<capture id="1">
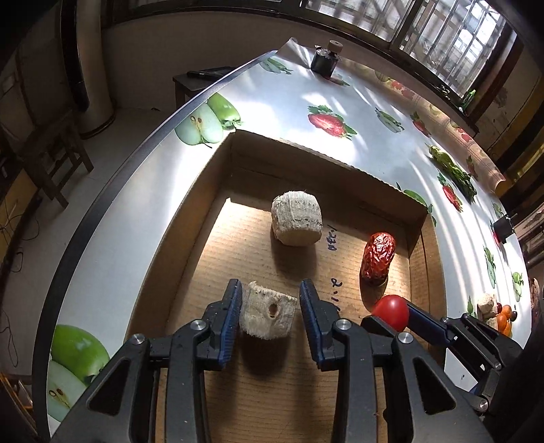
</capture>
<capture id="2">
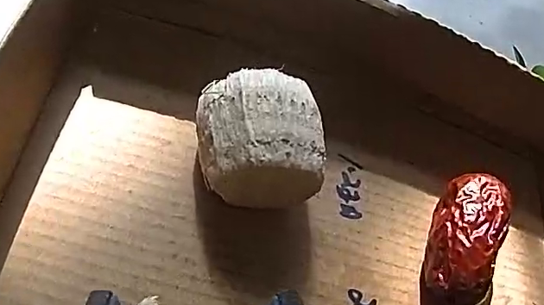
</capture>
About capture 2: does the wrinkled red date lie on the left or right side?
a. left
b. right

b.

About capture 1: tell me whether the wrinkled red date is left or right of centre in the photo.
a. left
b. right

b.

